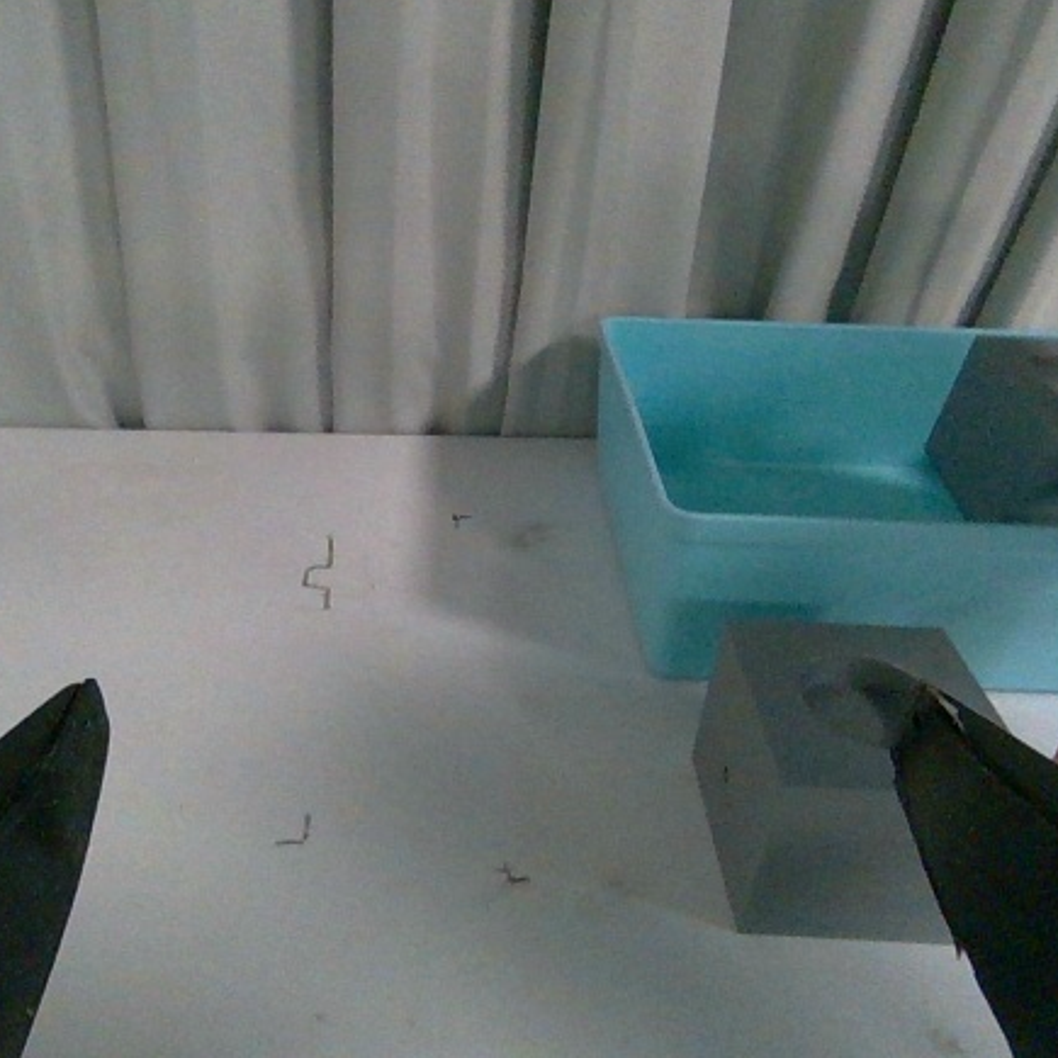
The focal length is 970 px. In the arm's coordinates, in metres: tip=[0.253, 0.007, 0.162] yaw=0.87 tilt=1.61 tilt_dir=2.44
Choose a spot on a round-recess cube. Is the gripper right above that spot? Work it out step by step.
Round-recess cube: pixel (820, 781)
Going straight down, the gripper lands: below the picture
Offset right in the picture: about 0.141 m
Offset up in the picture: about 0.158 m
Picture right, in the arm's axes = (cos(yaw), sin(yaw)) = (cos(0.87), sin(0.87)) = (0.645, 0.764)
Picture up, in the arm's axes = (-sin(yaw), cos(yaw)) = (-0.764, 0.645)
Move = offset right * picture right + offset up * picture up = 0.141 * (0.645, 0.764) + 0.158 * (-0.764, 0.645) = (-0.030, 0.210) m
Target = tip + move = (0.253, 0.007) + (-0.030, 0.210) = (0.223, 0.217) m
Distance to move = sqrt((-0.030)^2 + 0.210^2) = 0.212 m
Lined up (within 0.02 m)? 0.212 >= 0.02, so no
